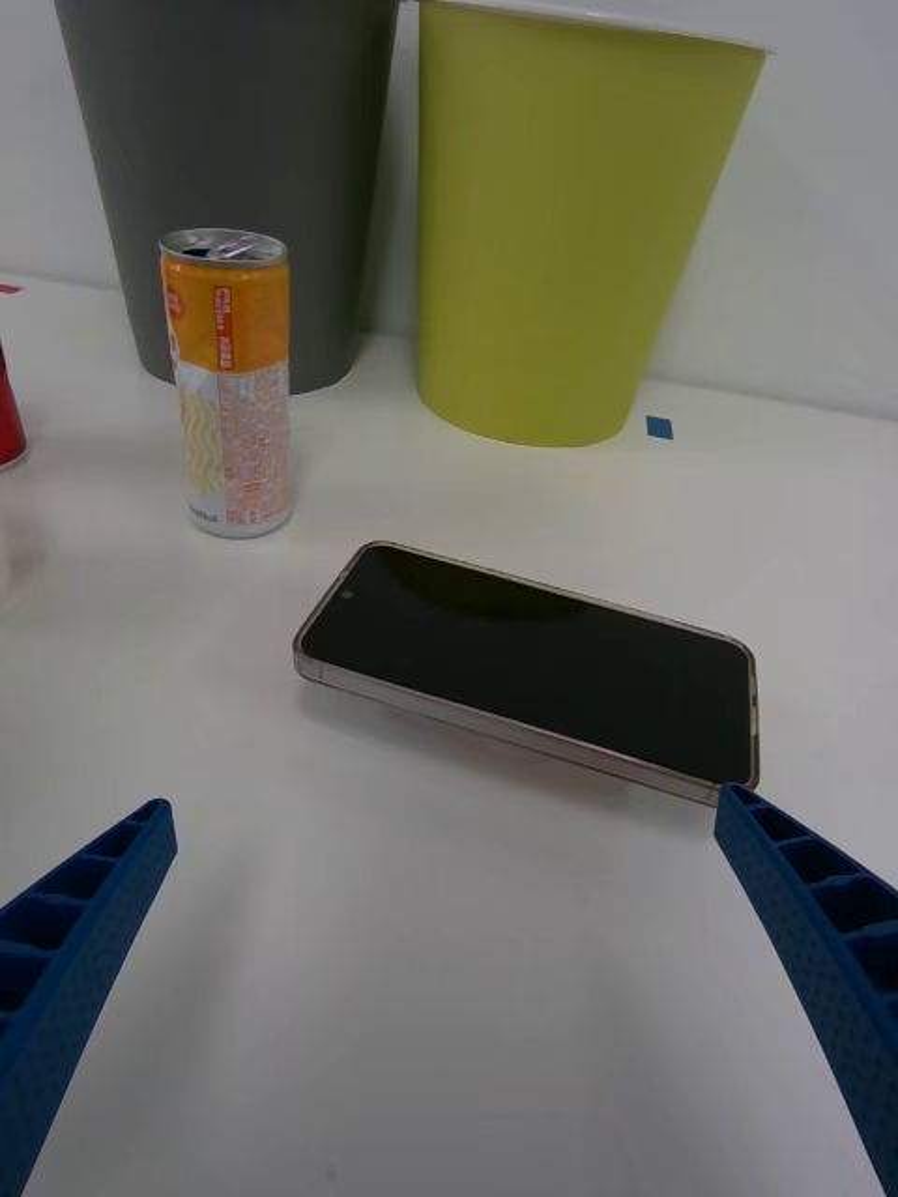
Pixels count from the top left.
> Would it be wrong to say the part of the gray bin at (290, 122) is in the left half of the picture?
no
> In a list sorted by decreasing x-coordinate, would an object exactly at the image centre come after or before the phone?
after
